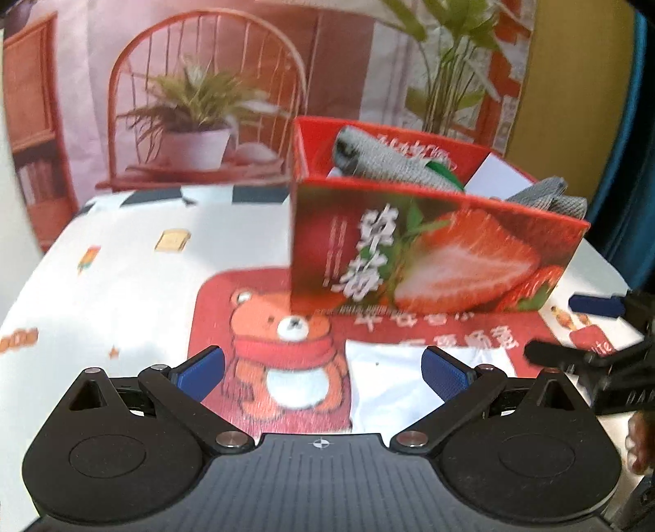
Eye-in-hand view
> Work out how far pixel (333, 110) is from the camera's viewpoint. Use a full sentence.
The photo places pixel (333, 110) at a depth of 523 mm.
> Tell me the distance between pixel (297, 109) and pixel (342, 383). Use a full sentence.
Measured in 3D, the distance from pixel (297, 109) to pixel (342, 383) is 496 mm.
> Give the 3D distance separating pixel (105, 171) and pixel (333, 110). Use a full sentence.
Measured point to point, pixel (105, 171) and pixel (333, 110) are 492 mm apart.
